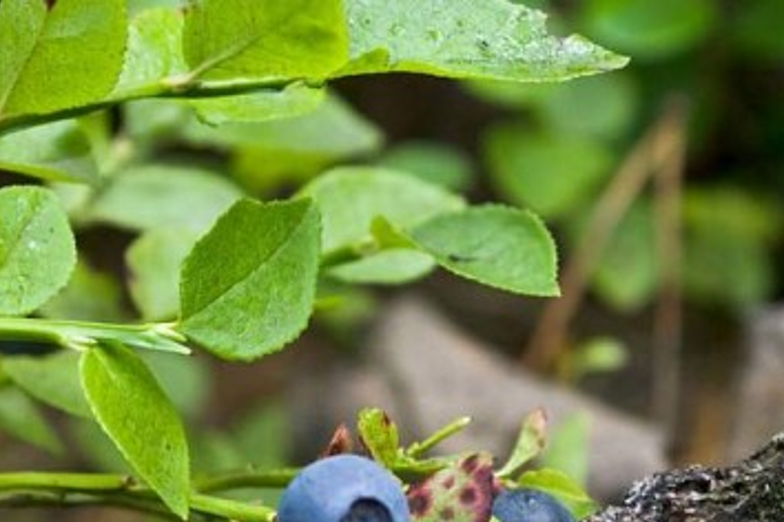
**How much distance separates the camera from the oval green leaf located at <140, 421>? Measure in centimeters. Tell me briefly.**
15.9 centimeters from the camera.

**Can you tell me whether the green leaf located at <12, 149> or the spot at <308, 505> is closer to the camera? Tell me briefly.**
That would be the spot at <308, 505>.

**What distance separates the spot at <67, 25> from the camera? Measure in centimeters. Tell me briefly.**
Its depth is about 15.9 centimeters.

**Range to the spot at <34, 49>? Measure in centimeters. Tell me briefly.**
Depth: 16.1 centimeters.

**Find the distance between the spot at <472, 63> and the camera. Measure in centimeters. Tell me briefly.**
The depth is 16.2 centimeters.

